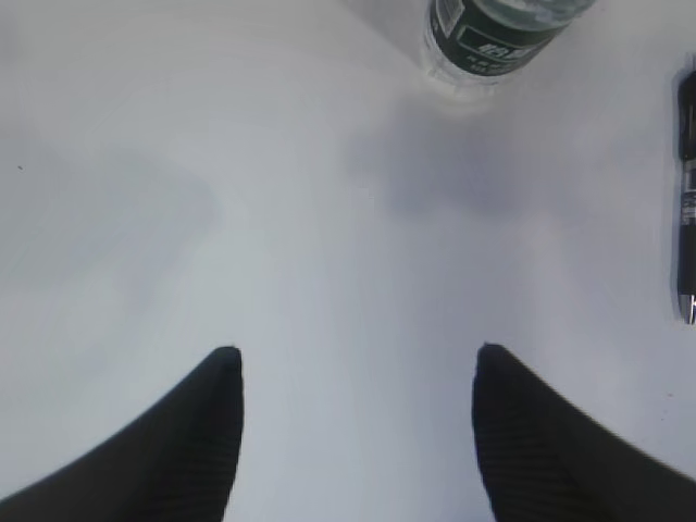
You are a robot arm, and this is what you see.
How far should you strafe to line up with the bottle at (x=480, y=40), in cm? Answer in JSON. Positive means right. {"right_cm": 5.1}
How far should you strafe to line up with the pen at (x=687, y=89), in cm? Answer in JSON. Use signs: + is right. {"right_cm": 17.3}
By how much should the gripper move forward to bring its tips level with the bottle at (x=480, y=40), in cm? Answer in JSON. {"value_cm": 13.3}
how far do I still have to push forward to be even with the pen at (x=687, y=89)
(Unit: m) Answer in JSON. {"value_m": 0.191}
